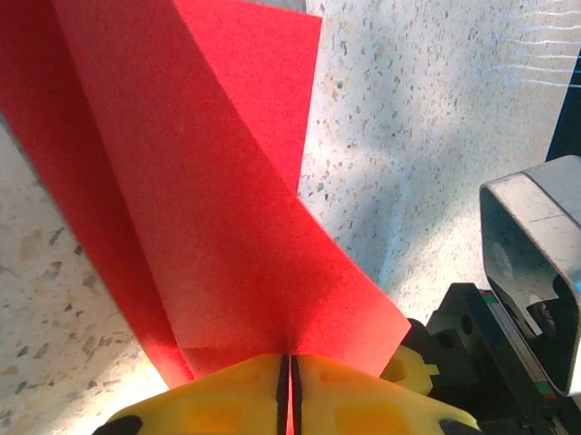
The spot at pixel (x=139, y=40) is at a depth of 6.5 centimetres.
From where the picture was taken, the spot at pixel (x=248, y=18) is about 9.0 centimetres away.
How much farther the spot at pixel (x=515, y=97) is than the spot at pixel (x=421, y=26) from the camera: 15.0 centimetres.
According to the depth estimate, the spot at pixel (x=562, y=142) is 57.1 centimetres from the camera.
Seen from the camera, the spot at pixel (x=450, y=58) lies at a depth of 18.9 centimetres.
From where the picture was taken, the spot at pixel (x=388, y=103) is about 15.4 centimetres away.
